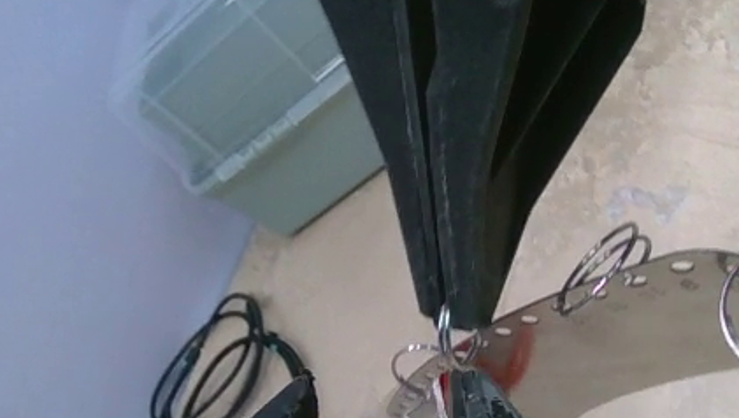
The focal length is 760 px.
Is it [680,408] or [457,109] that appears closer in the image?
[457,109]

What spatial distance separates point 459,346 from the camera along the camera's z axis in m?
0.164

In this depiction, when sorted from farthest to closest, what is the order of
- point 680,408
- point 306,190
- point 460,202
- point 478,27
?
point 306,190 > point 680,408 > point 460,202 > point 478,27

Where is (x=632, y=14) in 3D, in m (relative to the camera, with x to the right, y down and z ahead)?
(0.055, -0.041, 0.157)

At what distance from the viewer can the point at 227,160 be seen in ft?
2.174

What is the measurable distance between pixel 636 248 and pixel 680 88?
0.439ft

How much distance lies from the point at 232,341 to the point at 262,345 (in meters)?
0.064

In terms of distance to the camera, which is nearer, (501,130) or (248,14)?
(501,130)

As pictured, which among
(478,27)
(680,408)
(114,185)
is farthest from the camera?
(114,185)

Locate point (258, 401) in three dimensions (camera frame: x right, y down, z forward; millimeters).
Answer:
(-91, 161, 629)

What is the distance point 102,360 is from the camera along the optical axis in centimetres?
70.8

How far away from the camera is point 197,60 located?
0.617m

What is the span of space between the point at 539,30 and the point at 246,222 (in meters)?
0.724

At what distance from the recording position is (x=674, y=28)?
0.564 m

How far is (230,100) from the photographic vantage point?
63.6 cm

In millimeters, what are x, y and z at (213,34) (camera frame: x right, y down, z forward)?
(-120, -134, 608)

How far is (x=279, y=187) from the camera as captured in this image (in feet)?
2.256

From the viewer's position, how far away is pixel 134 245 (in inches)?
29.55

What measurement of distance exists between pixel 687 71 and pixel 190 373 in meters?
0.513

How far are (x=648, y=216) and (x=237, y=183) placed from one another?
355 millimetres

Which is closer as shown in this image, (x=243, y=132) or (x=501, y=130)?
(x=501, y=130)

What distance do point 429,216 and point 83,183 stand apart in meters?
0.644

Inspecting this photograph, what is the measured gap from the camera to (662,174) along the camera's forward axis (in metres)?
0.492
